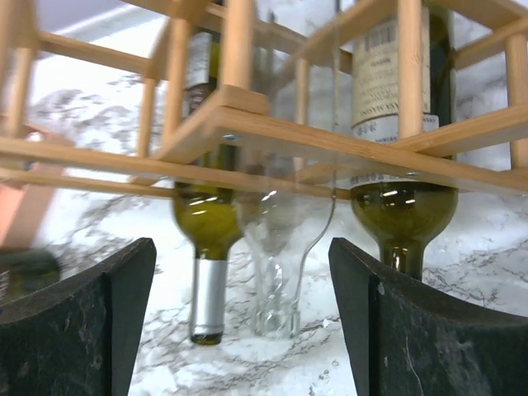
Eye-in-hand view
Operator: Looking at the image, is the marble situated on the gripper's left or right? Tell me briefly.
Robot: The answer is right.
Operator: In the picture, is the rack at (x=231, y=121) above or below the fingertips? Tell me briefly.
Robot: The rack at (x=231, y=121) appears above the fingertips in the picture.
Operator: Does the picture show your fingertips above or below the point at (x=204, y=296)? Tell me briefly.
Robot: The fingertips appear above the point at (x=204, y=296) in the picture.
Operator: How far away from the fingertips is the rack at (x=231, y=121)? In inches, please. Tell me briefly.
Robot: The rack at (x=231, y=121) is 2.0 in away.
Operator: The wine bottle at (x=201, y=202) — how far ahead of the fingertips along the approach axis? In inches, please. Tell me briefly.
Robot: Approx. 4.1 in.
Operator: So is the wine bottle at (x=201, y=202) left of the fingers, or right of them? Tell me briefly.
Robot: Left, as far as I can tell.
